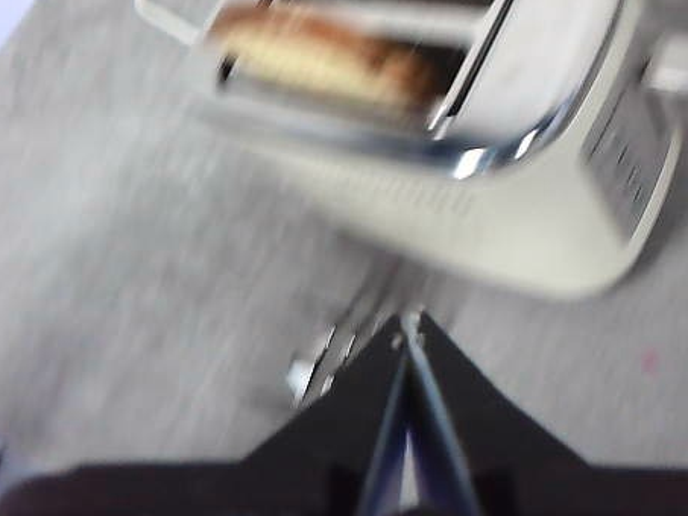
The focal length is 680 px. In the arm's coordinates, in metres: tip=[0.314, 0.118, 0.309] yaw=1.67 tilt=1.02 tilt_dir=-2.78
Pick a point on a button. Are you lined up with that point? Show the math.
Button: pixel (679, 64)
Spot straight below the gripper: below the image
Offset right in the image: about 0.073 m
Offset up in the image: about 0.188 m
Image right, in the arm's axes = (cos(yaw), sin(yaw)) = (cos(1.67), sin(1.67)) = (-0.099, 0.995)
Image up, in the arm's axes = (-sin(yaw), cos(yaw)) = (-0.995, -0.099)
Move = offset right * image right + offset up * image up = 0.073 * (-0.099, 0.995) + 0.188 * (-0.995, -0.099) = (-0.194, 0.054) m
Goal = tip + move = (0.314, 0.118) + (-0.194, 0.054) = (0.120, 0.172) m
Length of the move = sqrt((-0.194)^2 + 0.054^2) = 0.201 m
Lined up (within 0.02 m)? 0.201 >= 0.02, so no
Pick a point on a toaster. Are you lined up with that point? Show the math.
Toaster: pixel (550, 219)
Spot straight below the gripper: below the image
Offset right in the image: about 0.001 m
Offset up in the image: about 0.133 m
Image right, in the arm's axes = (cos(yaw), sin(yaw)) = (cos(1.67), sin(1.67)) = (-0.099, 0.995)
Image up, in the arm's axes = (-sin(yaw), cos(yaw)) = (-0.995, -0.099)
Move = offset right * image right + offset up * image up = 0.001 * (-0.099, 0.995) + 0.133 * (-0.995, -0.099) = (-0.132, -0.012) m
Goal = tip + move = (0.314, 0.118) + (-0.132, -0.012) = (0.182, 0.106) m
Length of the move = sqrt((-0.132)^2 + (-0.012)^2) = 0.133 m
Lined up (within 0.02 m)? 0.133 >= 0.02, so no
